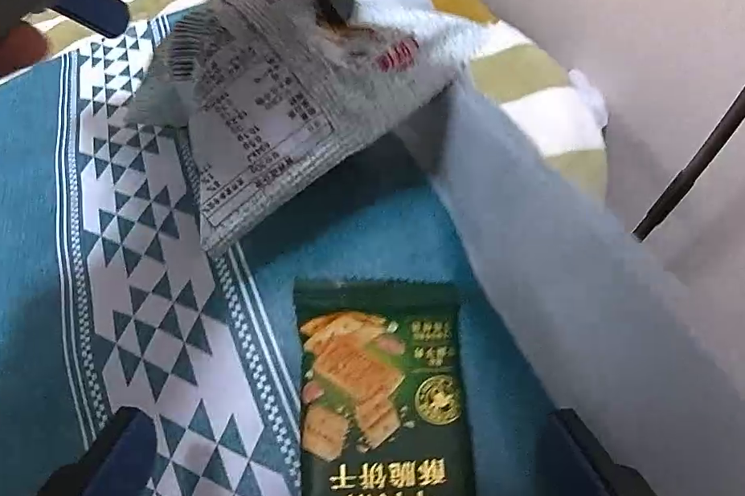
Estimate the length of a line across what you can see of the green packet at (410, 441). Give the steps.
Physical size ≈ 4.8 cm
Edges: (301, 441), (472, 441)
Size in pixels = 472 − 301 = 171 px
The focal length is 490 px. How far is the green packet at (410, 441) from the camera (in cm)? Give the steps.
Distance from the camera = focal length × physical size ÷ size in pixels = 490 × 4.8 ÷ 171 = 13.8 cm
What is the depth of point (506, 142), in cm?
12.7
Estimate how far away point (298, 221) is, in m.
0.171
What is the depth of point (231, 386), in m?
0.142
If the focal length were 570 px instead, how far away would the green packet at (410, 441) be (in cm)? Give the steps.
Distance from the camera = focal length × physical size ÷ size in pixels = 570 × 4.8 ÷ 171 = 16.0 cm
